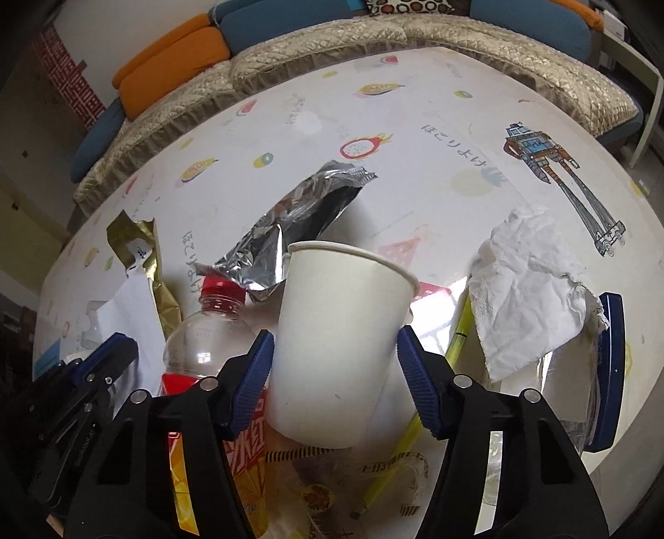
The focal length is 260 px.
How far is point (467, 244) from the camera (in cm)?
16.6
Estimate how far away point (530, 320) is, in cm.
8.3
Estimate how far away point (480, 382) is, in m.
0.124
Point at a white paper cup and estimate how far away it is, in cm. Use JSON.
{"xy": [347, 298], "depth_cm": 10.0}
